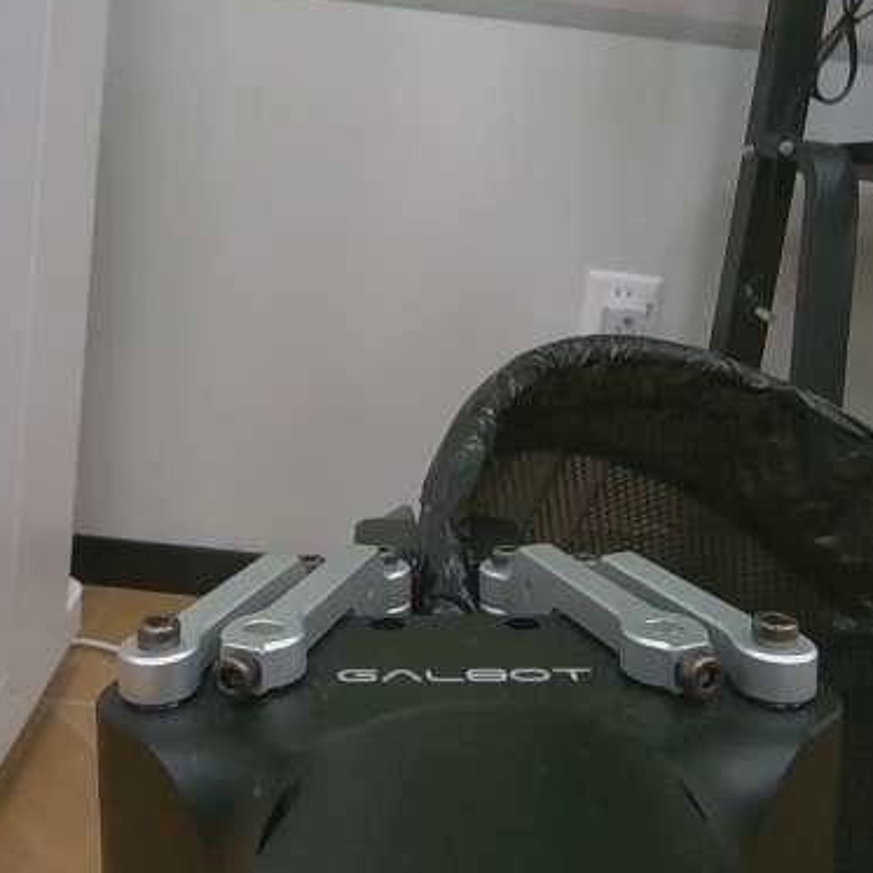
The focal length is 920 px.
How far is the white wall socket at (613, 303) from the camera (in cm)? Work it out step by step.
True size ≈ 8.1 cm
Edges: (584, 300), (656, 309)
Size in the image = √((656 - 584)² + (309 - 300)²) = 73 px
Distance from the camera = focal length × true size / size in the image = 920 × 8.1 / 73 = 102.1 cm
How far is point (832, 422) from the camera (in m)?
0.276
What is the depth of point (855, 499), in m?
0.276
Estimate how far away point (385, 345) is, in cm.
104.4
